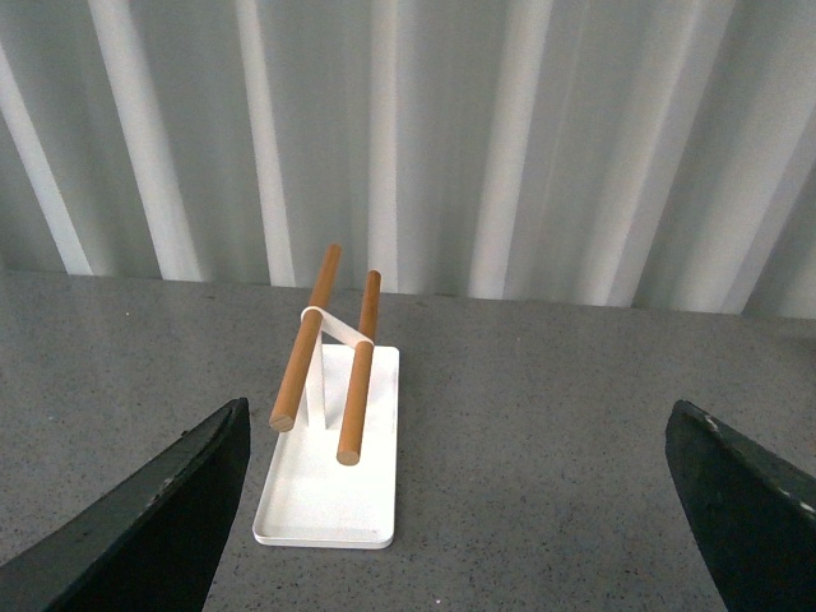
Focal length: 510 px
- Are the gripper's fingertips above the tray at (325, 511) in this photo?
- Yes.
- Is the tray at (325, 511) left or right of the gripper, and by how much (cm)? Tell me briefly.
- From here, 7.4 cm left.
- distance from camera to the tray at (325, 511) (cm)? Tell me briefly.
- About 40.5 cm.
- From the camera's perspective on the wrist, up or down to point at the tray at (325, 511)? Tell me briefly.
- Needs to go down.
